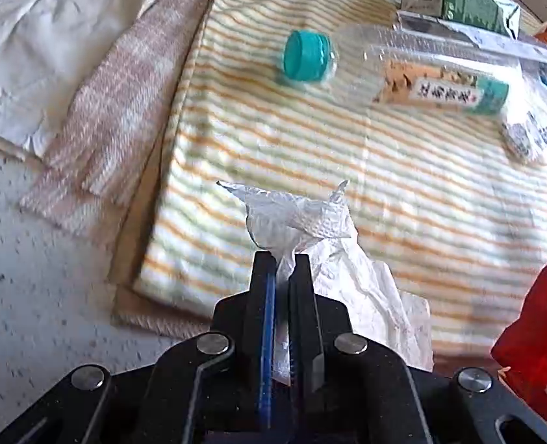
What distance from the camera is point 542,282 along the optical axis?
168 millimetres

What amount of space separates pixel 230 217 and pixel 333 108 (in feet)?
0.342

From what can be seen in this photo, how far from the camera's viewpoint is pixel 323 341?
83 millimetres

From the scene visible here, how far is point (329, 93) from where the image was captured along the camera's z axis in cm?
25.5

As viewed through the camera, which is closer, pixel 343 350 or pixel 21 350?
pixel 343 350

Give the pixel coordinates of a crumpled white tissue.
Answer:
(309, 222)

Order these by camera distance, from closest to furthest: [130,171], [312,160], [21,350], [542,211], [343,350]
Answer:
1. [343,350]
2. [21,350]
3. [130,171]
4. [312,160]
5. [542,211]

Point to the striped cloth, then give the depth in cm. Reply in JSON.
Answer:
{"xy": [341, 157], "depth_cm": 23.7}

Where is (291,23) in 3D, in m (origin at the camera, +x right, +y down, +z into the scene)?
(0.013, -0.147, 0.270)

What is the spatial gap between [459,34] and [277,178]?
0.663 feet

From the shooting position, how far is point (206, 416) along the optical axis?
0.227ft

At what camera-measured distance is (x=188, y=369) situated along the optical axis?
0.073m

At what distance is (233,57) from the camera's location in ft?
0.796

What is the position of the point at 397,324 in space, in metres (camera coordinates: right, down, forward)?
(0.044, 0.038, 0.136)

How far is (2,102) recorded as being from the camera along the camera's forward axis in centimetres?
19.3

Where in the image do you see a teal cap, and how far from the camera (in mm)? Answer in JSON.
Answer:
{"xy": [308, 57], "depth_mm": 215}

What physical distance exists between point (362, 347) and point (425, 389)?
0.054 ft

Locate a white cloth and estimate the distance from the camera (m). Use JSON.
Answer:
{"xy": [29, 27], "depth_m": 0.216}

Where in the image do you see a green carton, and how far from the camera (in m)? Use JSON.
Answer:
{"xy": [460, 0], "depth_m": 0.268}

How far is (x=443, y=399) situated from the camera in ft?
0.228

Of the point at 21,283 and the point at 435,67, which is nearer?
the point at 21,283

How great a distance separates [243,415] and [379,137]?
0.717 ft
